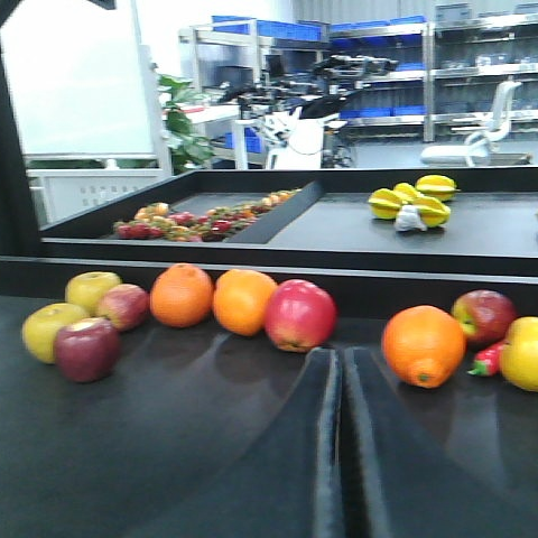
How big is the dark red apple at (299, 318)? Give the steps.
Physical span ≈ 9.2 cm
Opposite edges: (288, 349), (313, 283)
Span in pixels = √((313 − 288)² + (349 − 283)²) = 71 px
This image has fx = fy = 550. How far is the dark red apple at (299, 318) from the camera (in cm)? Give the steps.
Depth = focal length × physical span ÷ span in pixels = 550 × 9.2 ÷ 71 = 71.3 cm
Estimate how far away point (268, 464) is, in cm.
7.4
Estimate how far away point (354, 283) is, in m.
0.817
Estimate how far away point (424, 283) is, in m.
0.788
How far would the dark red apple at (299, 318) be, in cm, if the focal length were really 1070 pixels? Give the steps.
Depth = focal length × physical span ÷ span in pixels = 1070 × 9.2 ÷ 71 = 138.6 cm
